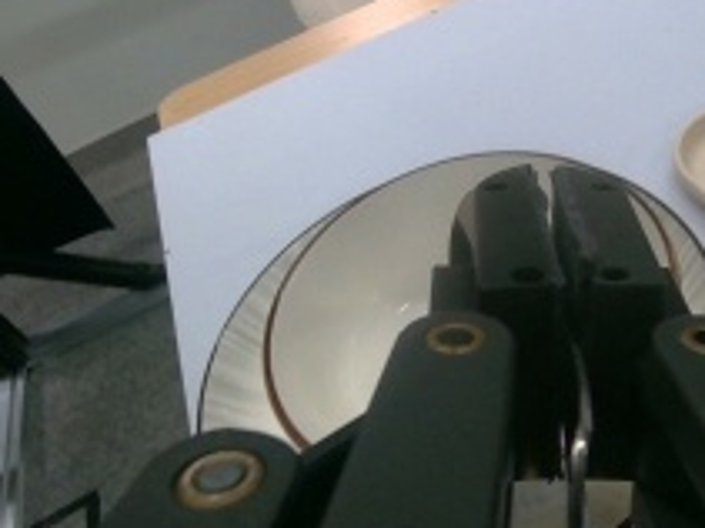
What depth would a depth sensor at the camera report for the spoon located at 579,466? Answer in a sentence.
The spoon located at 579,466 has a depth from the camera of 0.08 m.

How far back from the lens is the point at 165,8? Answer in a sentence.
The point at 165,8 has a depth from the camera of 1.77 m.

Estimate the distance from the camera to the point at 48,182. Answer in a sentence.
The distance between the lens and the point at 48,182 is 1.35 m.

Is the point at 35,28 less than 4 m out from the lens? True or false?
True

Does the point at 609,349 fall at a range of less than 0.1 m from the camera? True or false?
True

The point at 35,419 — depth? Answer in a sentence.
The z-distance from the camera to the point at 35,419 is 1.38 m.

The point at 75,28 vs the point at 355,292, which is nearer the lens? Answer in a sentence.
Measured from the camera, the closer of the point at 75,28 and the point at 355,292 is the point at 355,292.

